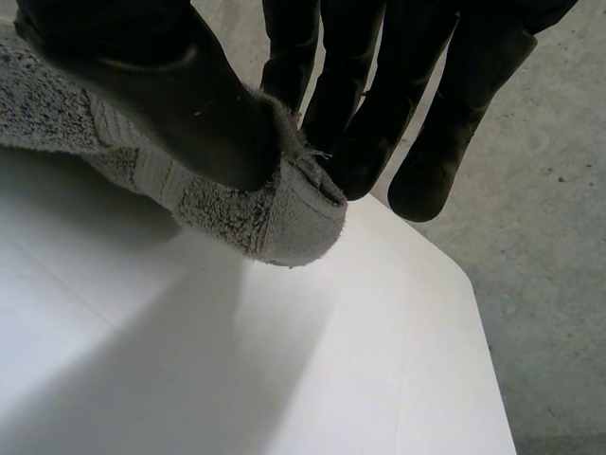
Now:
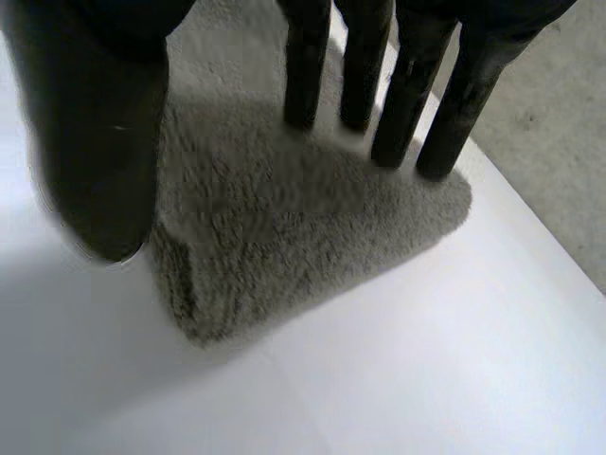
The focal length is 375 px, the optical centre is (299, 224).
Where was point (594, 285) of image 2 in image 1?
[379, 203]
